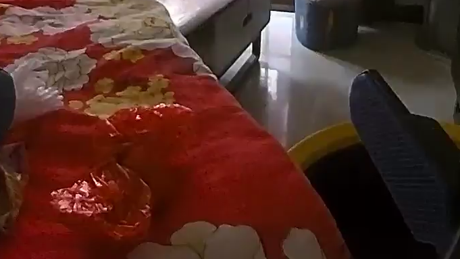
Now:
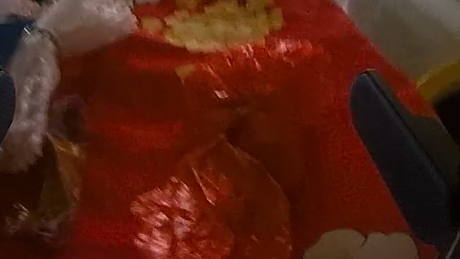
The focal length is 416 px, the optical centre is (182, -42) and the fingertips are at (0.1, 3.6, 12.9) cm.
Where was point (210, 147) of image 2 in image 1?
[103, 164]
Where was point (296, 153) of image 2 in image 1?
[168, 177]
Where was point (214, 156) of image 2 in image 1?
[106, 170]
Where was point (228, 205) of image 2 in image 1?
[111, 193]
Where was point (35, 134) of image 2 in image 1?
out of view
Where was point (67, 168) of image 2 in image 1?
[13, 186]
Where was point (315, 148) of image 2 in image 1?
[184, 176]
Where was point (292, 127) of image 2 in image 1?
[166, 161]
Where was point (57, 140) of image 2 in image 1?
[5, 169]
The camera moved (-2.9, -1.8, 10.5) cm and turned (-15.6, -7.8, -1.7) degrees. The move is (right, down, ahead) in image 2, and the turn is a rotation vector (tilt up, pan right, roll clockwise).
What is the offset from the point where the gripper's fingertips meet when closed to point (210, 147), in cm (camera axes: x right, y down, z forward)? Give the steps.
Same point in image 1: (103, 164)
Lens distortion: too large to triangulate
Estimated depth: about 15.5 cm
Right of the camera: about 1.1 cm
Down from the camera: about 7.6 cm
Offset = (right, down, depth) - fingertips = (1.1, 7.6, 15.5) - (0.1, 3.6, 12.9) = (1.0, 4.0, 2.6) cm
Is that point where the fingertips would close? no
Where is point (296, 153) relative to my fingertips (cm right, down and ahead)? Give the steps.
Same point in image 1: (168, 177)
Lens distortion: significant, but it mostly cancels in the depth
Corrected for the turn = (168, 177) rotated by (15.6, 7.8, 1.7) degrees = (219, 48)
Shift in y = 48 - 153 = -105 px
Pixels from centre = 48 - (-42) = 90 px
Depth = (focal length * move down - pixels from centre * move ahead) / shift = (416 * (-1.8) - 90 * 10.5) / (-105) = (-748.8 - 945) / (-105) = -1693.8 / (-105) = 16.1 cm
Right of the camera: about 4.9 cm
Down from the camera: about 8.4 cm
Offset = (right, down, depth) - fingertips = (4.9, 8.4, 16.1) - (0.1, 3.6, 12.9) = (4.8, 4.8, 3.2) cm
Is that point where the fingertips would close? no
